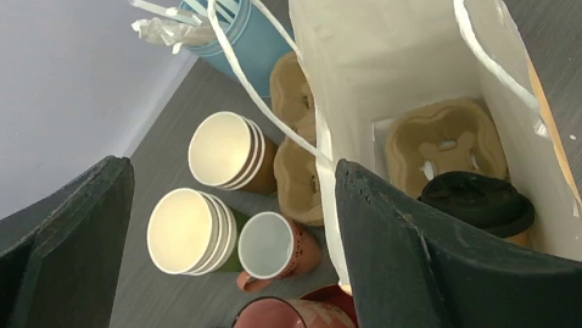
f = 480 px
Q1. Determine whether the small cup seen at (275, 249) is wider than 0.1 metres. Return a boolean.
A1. False

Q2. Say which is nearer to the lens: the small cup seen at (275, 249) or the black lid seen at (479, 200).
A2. The black lid

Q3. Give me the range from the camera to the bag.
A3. 0.382 metres

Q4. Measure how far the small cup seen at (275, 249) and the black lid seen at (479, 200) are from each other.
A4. 0.216 metres

